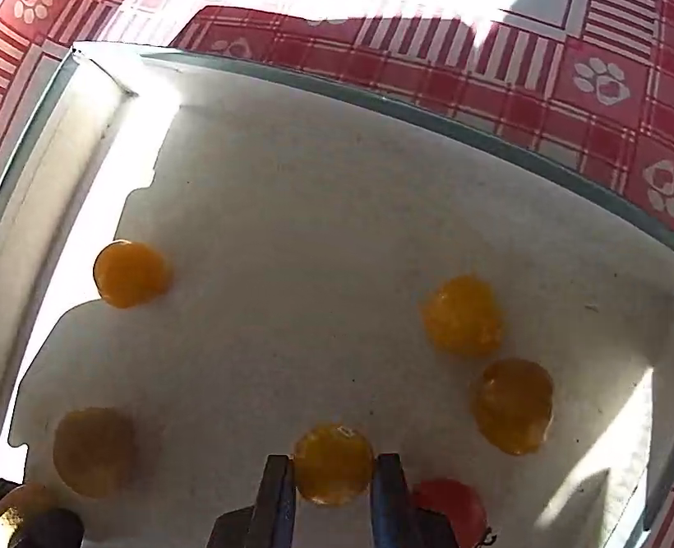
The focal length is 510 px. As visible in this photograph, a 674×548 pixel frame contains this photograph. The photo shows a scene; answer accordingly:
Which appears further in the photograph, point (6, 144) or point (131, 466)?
point (6, 144)

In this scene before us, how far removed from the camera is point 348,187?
0.483 feet

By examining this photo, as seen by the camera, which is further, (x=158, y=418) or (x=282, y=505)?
(x=158, y=418)

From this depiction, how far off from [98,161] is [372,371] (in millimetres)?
126

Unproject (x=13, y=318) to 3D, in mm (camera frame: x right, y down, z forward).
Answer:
(-122, 13, 163)

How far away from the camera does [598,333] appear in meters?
0.125

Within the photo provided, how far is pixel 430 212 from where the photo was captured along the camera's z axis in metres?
0.140

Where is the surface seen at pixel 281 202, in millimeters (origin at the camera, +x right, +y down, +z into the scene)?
(-17, -22, 151)

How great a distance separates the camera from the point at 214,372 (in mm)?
145

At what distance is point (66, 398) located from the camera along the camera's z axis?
0.156 metres

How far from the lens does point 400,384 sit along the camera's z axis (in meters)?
0.133

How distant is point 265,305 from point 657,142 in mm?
132

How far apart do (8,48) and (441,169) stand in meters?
0.168

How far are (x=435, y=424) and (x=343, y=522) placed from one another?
3.8 cm

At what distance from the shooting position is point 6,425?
0.528ft

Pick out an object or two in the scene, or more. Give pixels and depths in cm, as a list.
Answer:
- yellow-orange round fruit [333,463]: 11.1 cm

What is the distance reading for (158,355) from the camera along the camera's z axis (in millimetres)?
150
